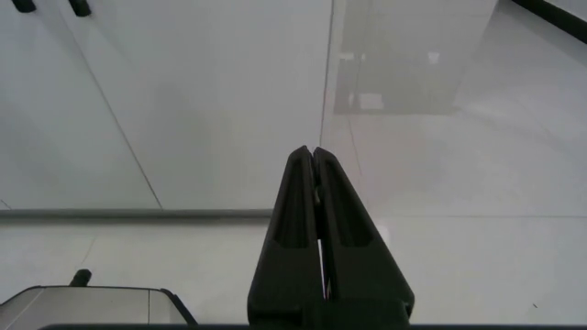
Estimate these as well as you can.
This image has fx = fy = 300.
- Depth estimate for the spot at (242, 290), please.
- It's about 0.709 metres away.
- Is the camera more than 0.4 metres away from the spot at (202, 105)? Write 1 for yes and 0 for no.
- 1
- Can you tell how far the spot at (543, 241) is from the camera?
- Somewhere near 0.796 metres.
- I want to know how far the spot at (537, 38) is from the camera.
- Around 1.542 metres.
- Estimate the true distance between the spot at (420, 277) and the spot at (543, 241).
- I'd say 0.375 metres.
